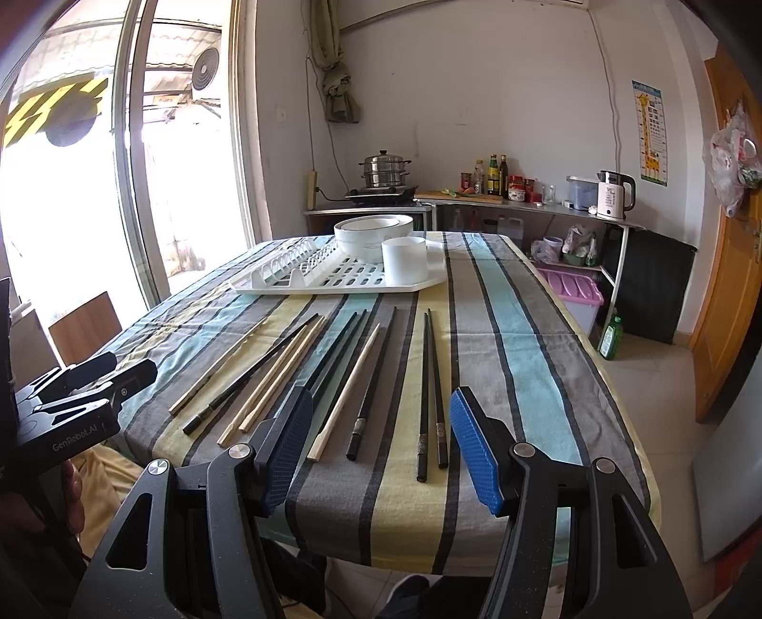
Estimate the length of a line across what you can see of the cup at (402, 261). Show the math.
True size ≈ 6.5 cm
Edges: (383, 264), (427, 259)
Apparent size = sqrt((427 - 383)^2 + (264 - 259)^2) = 44 px
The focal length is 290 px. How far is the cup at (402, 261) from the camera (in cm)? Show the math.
Depth = focal length * true size / apparent size = 290 * 6.5 / 44 = 42.8 cm
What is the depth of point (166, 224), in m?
2.702
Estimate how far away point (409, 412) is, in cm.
23.2
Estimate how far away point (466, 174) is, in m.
1.561
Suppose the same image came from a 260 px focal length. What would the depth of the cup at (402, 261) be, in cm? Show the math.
Depth = focal length * true size / apparent size = 260 * 6.5 / 44 = 38.4 cm
